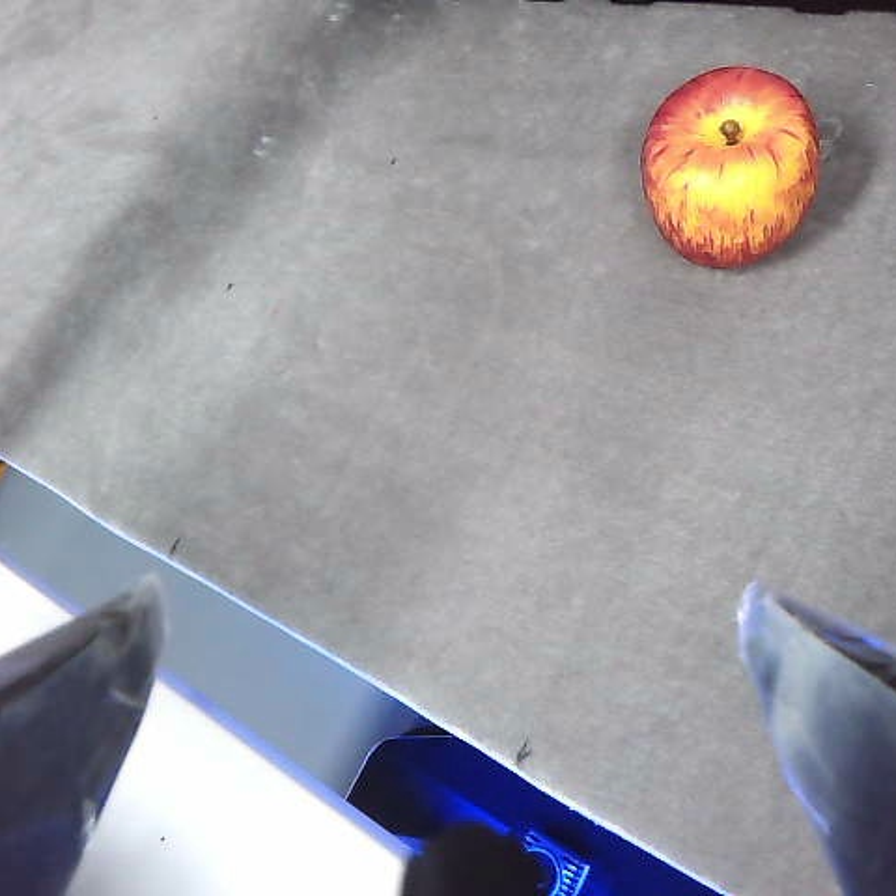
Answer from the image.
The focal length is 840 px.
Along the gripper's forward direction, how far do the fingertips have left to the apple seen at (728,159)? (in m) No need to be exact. That'd be 0.23 m.
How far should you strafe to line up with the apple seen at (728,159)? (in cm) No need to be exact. It comes to 10 cm to the right.
